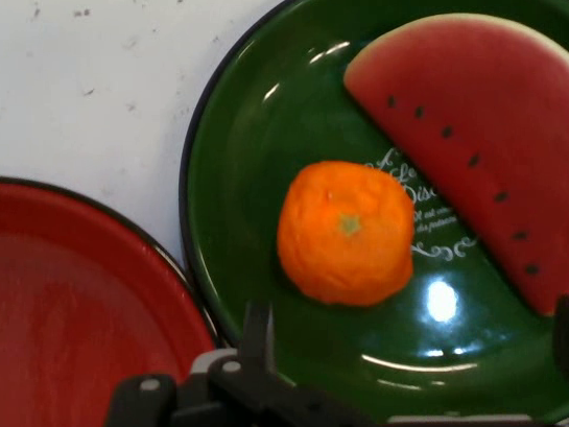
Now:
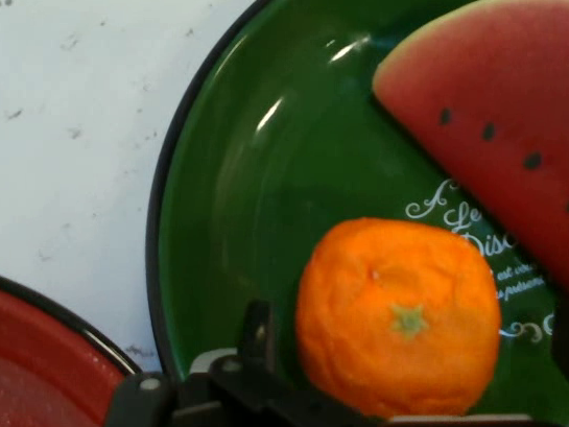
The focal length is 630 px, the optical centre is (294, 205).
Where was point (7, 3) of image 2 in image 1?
[86, 14]
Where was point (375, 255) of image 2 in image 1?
[330, 182]
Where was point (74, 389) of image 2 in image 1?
[127, 272]
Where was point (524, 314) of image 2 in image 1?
[441, 241]
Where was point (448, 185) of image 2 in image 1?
[394, 151]
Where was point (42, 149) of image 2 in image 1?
[107, 117]
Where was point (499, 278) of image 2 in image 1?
[425, 216]
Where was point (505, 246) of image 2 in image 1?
[431, 195]
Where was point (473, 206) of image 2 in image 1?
[411, 166]
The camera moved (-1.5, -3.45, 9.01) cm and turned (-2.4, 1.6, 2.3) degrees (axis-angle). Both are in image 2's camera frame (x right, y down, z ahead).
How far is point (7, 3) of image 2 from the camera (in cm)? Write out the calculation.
Match in image 1: (86, 14)
Lens distortion: small
Without the rotation = (86, 14) rotated by (2.4, -1.6, -2.3) degrees = (55, -8)
Parallax in x = 55 - 7 = 48 px
Pixels from centre = 55 - 294 = -239 px
Depth = (focal length * move right - pixels from centre * move ahead) / parallax = (630 * (-1.5) - (-239) * 9.01) / 48 = (-945 - (-2153.39)) / 48 = 1208.39 / 48 = 25.2 cm
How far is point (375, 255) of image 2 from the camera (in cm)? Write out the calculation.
Match in image 1: (330, 182)
Lens distortion: small
Without the rotation = (330, 182) rotated by (2.4, -1.6, -2.3) degrees = (311, 154)
Parallax in y = 154 - 255 = -101 px
Pixels from centre = 154 - 205 = -51 px
Depth = (focal length * move down - pixels from centre * move ahead) / parallax = (630 * (-3.45) - (-51) * 9.01) / (-101) = (-2173.5 - (-459.51)) / (-101) = -1713.99 / (-101) = 17.0 cm
